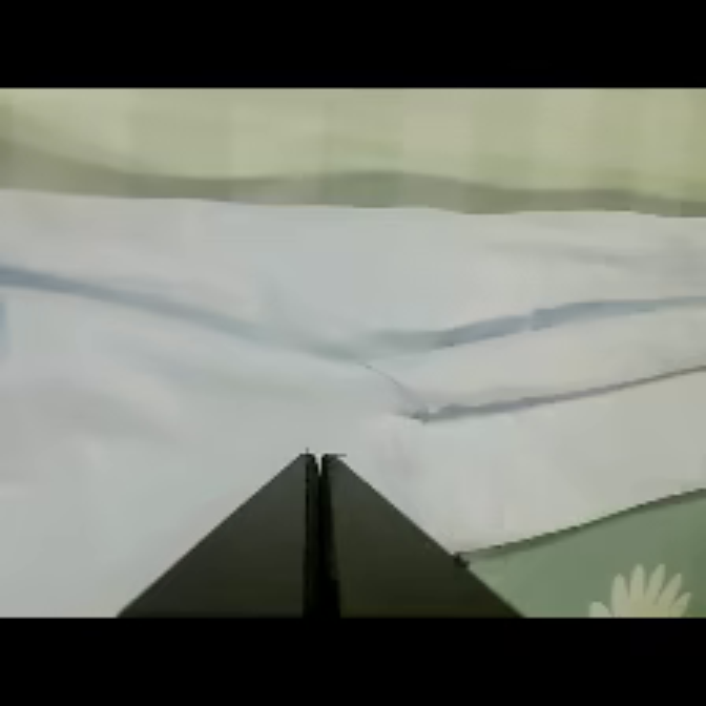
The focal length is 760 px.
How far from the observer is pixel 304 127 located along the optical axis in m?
0.291

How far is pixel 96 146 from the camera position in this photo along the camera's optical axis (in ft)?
0.834

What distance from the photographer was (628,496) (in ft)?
1.394

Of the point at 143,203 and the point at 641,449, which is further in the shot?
the point at 641,449

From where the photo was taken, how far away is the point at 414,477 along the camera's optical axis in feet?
1.144

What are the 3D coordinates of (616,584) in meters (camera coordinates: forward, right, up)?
(0.437, 0.166, -0.127)

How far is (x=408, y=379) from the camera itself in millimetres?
335

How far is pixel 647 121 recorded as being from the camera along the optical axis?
38.6 cm

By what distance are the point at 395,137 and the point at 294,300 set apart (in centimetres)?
8.1

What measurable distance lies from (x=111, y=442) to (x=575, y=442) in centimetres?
24.2

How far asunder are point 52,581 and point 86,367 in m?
0.079

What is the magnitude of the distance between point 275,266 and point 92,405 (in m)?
0.086

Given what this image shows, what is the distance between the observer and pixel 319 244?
0.994ft

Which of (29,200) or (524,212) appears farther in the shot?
(524,212)

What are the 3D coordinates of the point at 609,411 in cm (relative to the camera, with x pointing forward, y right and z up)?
(40.7, 15.1, -2.5)

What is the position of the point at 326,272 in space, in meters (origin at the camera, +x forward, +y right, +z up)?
(0.307, -0.001, 0.038)

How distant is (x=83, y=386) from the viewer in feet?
0.872

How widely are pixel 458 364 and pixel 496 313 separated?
0.032m

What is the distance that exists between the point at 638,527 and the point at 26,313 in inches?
13.90

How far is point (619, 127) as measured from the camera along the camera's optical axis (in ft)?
1.232
